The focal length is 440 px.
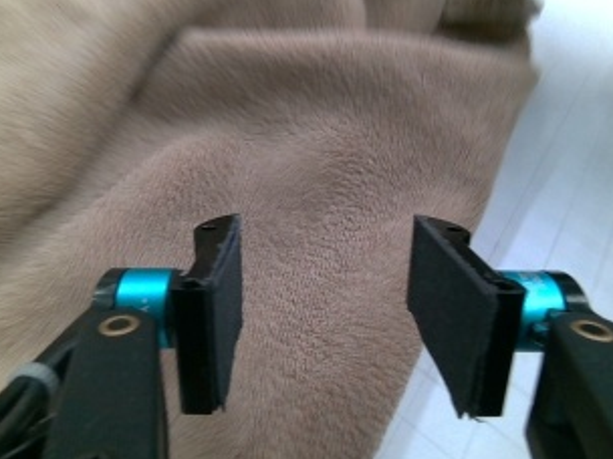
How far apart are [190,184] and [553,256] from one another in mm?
182

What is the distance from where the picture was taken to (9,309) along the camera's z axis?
5.59 inches

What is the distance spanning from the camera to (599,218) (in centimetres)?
25.3

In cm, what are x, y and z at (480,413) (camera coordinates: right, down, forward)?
(3.0, 3.2, 7.7)

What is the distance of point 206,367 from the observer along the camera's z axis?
76mm

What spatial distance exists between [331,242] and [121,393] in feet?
0.43

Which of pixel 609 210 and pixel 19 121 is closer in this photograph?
pixel 19 121

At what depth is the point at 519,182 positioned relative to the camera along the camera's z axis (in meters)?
0.26

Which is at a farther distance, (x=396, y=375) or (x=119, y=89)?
(x=119, y=89)

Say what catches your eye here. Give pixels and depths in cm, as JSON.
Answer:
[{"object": "white gridded mat", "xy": [605, 139], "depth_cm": 30.5}]

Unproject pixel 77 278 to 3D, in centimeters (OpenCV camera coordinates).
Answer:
(-8.3, 1.8, 15.3)

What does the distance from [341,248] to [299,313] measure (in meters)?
0.03

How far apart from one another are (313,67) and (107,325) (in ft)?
0.53

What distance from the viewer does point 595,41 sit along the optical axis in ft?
1.30

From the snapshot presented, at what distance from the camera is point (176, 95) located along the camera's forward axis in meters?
0.20

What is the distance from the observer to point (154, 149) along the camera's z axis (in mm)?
193

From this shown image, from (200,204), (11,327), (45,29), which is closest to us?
(11,327)

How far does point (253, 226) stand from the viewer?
0.18 meters
